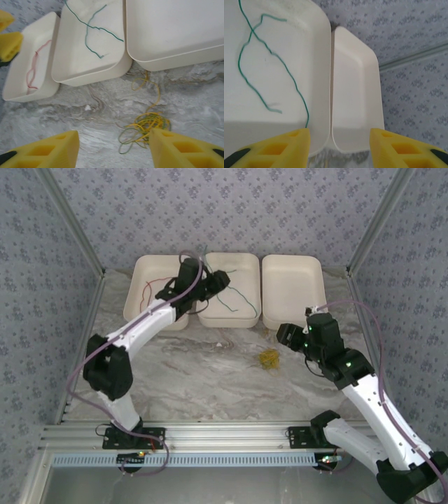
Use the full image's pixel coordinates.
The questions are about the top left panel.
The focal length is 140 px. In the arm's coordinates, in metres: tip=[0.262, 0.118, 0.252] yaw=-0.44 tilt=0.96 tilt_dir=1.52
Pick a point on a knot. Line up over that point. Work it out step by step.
Knot: pixel (148, 126)
Spot straight below the gripper: (169, 140)
Gap right in the picture: about -0.037 m
Gap up in the picture: about 0.030 m
Picture right, in the arm's axes = (cos(yaw), sin(yaw)) = (cos(-0.44), sin(-0.44)) = (0.905, -0.426)
Picture up, in the arm's axes = (-sin(yaw), cos(yaw)) = (0.426, 0.905)
Move = gap right * picture right + gap up * picture up = -0.037 * (0.905, -0.426) + 0.030 * (0.426, 0.905) = (-0.021, 0.043) m
New position = tip + move = (0.262, 0.118) + (-0.021, 0.043) = (0.241, 0.161) m
Length of the move = sqrt((-0.021)^2 + 0.043^2) = 0.048 m
Lined up already (within 0.02 m)? 0.048 >= 0.02, so no
